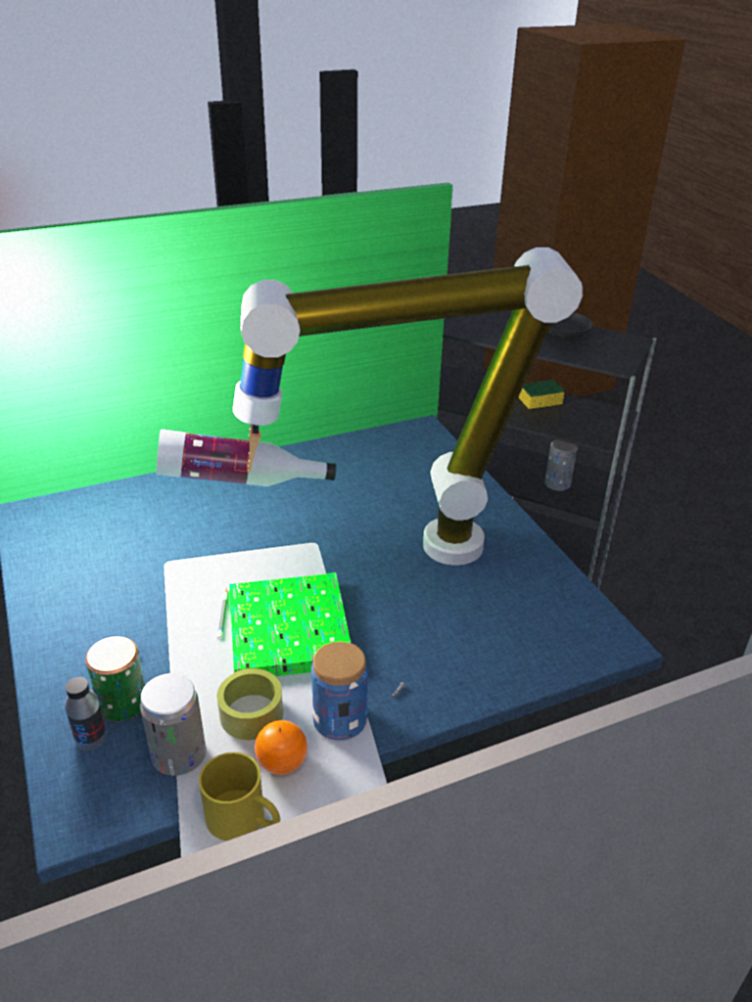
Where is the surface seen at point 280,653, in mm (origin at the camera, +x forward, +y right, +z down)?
(1359, -152, 242)

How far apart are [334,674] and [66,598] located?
0.58 meters

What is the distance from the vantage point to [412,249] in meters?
1.77

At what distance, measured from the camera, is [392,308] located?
1.29 m

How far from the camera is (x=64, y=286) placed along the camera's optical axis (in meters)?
1.53

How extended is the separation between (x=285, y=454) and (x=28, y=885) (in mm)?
1232

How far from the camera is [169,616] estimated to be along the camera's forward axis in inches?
57.48

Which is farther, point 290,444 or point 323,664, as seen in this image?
point 290,444

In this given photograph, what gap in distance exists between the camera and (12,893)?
1914 mm

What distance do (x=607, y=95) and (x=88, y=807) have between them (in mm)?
2933

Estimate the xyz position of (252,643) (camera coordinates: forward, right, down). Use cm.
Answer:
(137.5, -19.9, 22.9)

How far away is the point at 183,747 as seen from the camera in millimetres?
1166

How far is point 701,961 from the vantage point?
126.5 centimetres

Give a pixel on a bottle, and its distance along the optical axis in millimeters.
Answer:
(84,714), 1191 millimeters

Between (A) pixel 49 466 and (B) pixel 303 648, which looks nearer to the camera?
(B) pixel 303 648

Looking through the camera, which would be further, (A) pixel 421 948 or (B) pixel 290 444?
(B) pixel 290 444

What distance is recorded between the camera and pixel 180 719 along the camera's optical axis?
113.7 cm

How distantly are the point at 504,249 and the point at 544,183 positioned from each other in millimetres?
408
